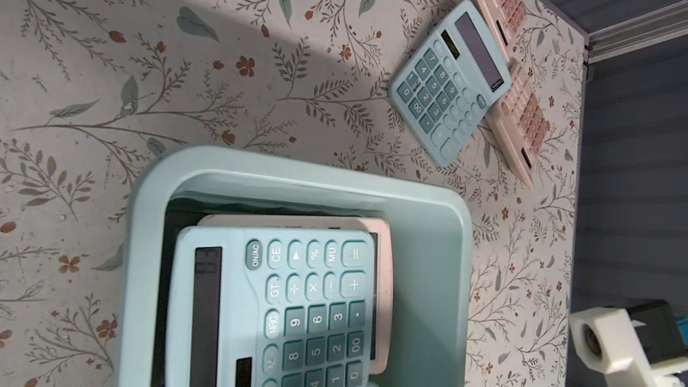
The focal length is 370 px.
- the blue calculator @ (452, 78), width
A. 26.1 centimeters
B. 15.1 centimeters
- B.
- How far back from the lens is the blue calculator @ (452, 78)?
A. 177.3 centimeters
B. 87.3 centimeters
C. 21.2 centimeters
D. 43.0 centimeters
- D.
